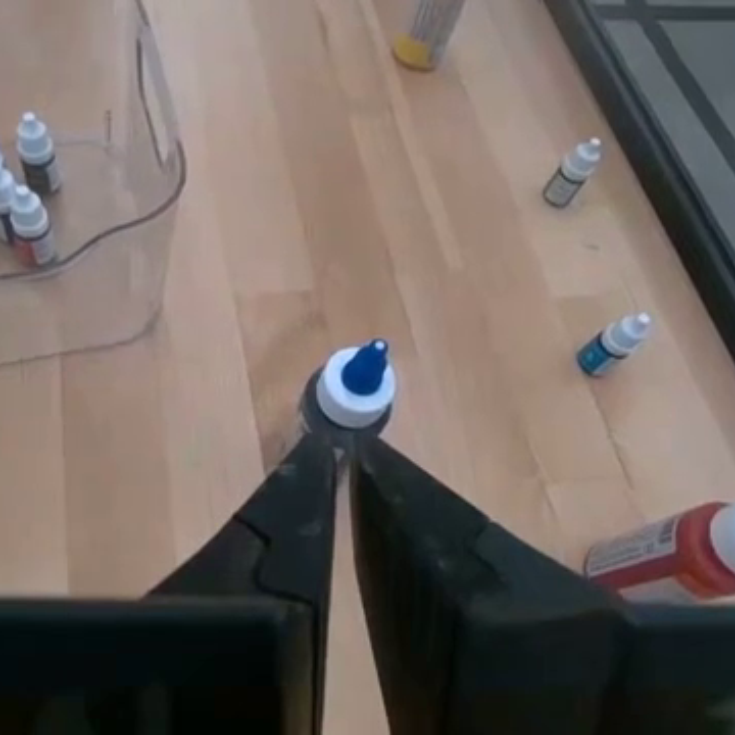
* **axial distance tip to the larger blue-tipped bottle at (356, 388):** 123 mm
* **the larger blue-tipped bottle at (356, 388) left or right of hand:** right
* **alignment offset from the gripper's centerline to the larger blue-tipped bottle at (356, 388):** right: 17 mm, then down: 34 mm
